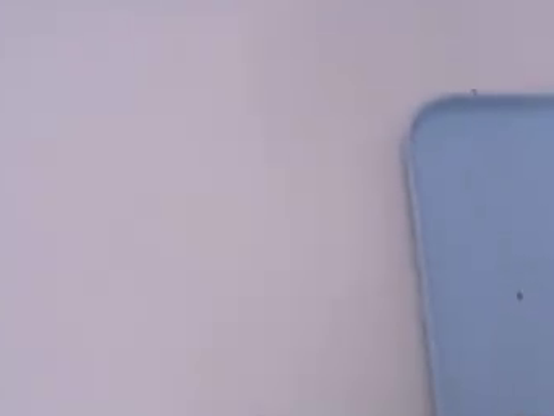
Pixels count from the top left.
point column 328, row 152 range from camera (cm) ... 37.8
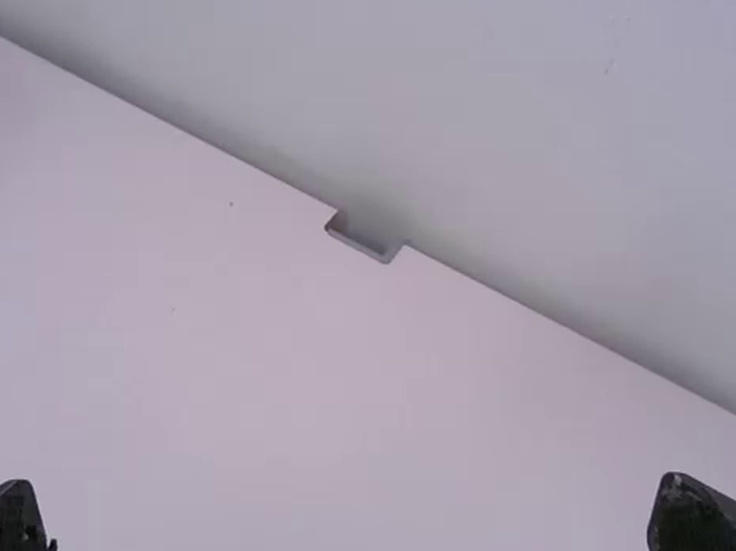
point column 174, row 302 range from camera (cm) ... 45.7
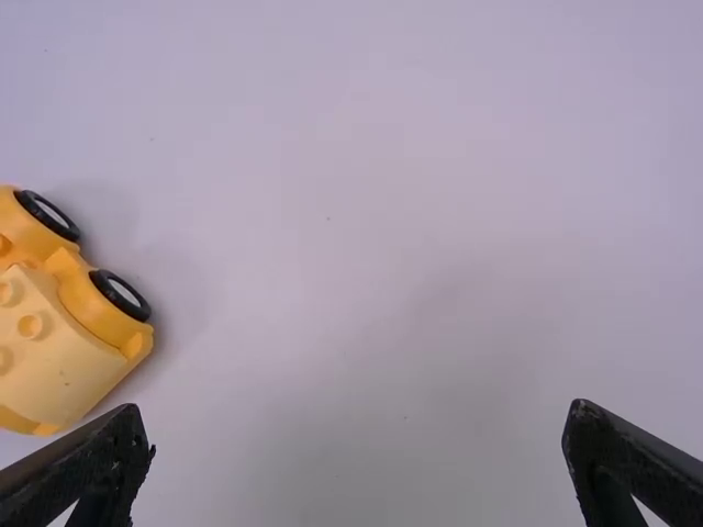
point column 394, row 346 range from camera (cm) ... 17.9
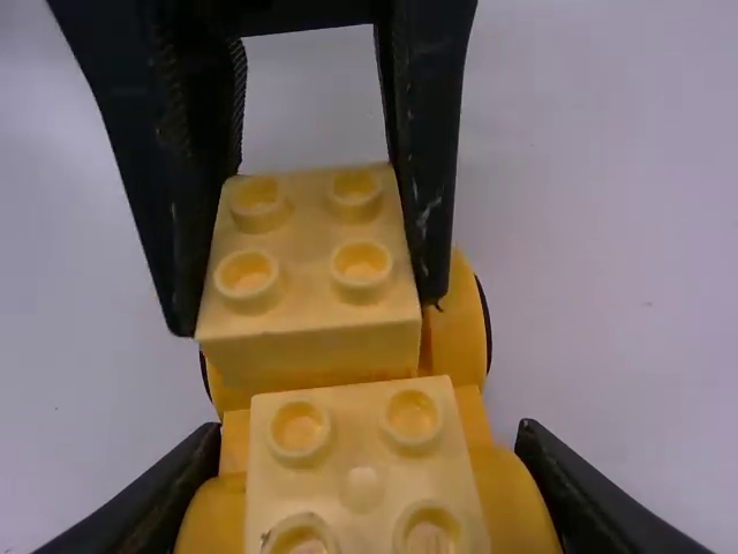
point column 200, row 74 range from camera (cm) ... 9.0
